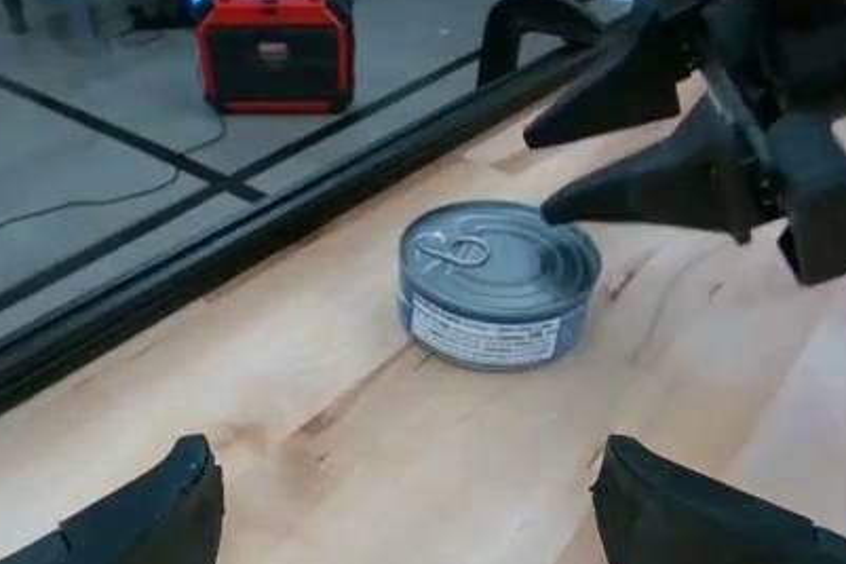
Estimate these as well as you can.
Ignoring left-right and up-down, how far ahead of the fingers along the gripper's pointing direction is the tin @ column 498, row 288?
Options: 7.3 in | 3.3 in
7.3 in
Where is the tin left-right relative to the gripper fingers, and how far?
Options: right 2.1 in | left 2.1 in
right 2.1 in
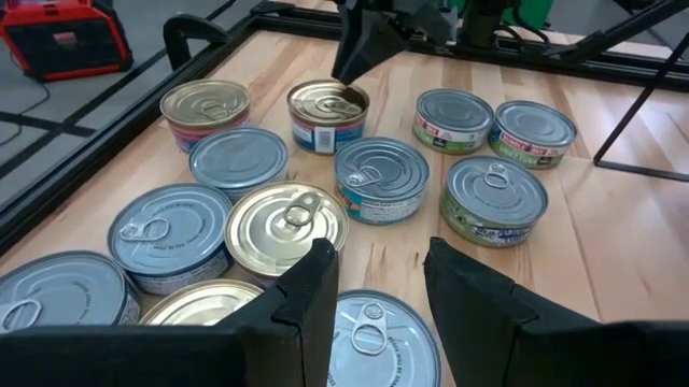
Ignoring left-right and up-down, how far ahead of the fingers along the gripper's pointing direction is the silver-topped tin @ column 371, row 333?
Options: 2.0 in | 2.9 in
2.9 in
